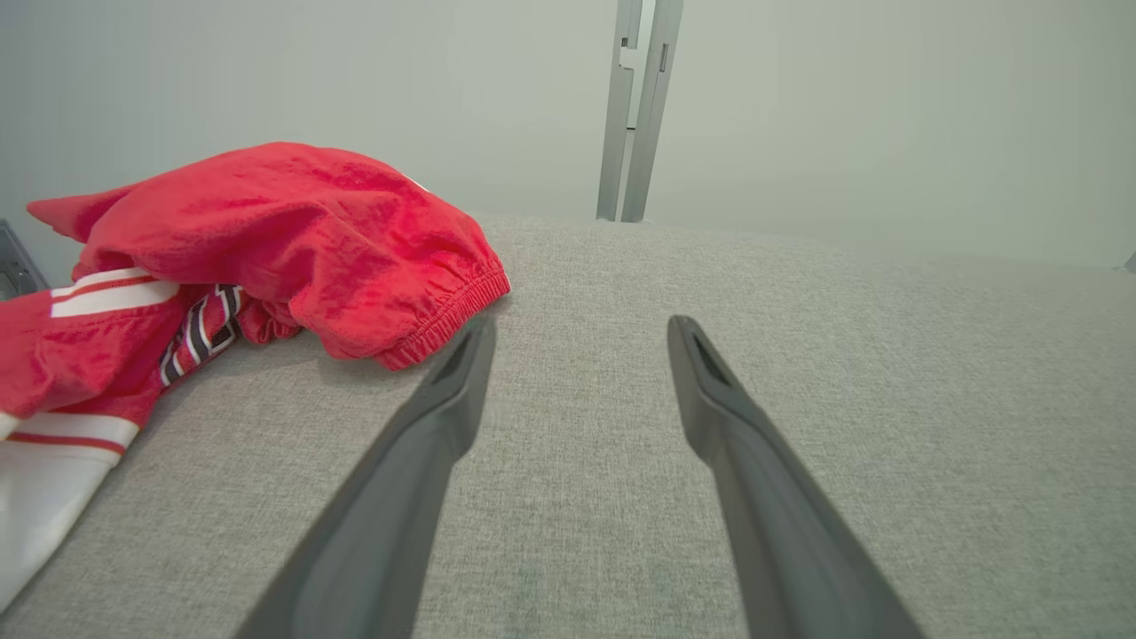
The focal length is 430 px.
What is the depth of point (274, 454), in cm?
19.0
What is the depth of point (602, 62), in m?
0.593
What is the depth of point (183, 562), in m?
0.153
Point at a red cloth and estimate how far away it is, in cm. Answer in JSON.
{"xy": [294, 220], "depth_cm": 19.5}
